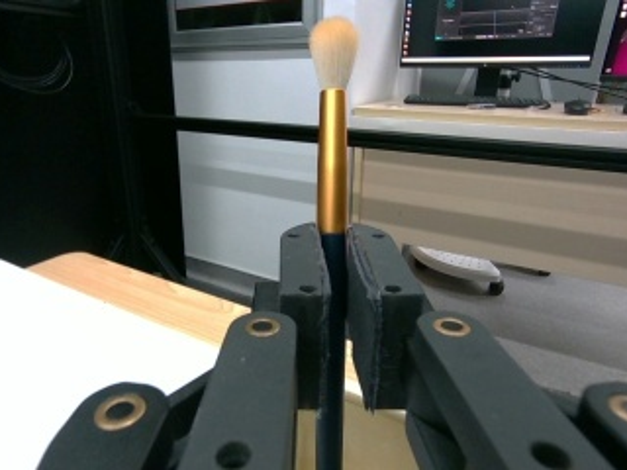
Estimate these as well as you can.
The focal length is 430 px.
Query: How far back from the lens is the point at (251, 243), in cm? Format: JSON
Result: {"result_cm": 168.2}
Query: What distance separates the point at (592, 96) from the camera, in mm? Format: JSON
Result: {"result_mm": 1541}
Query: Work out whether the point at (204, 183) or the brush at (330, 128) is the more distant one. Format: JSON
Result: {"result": "point at (204, 183)"}
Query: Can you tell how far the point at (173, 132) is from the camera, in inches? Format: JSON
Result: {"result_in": 61.5}
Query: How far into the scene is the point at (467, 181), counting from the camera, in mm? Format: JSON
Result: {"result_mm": 1224}
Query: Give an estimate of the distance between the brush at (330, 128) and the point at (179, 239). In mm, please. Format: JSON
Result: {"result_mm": 1764}
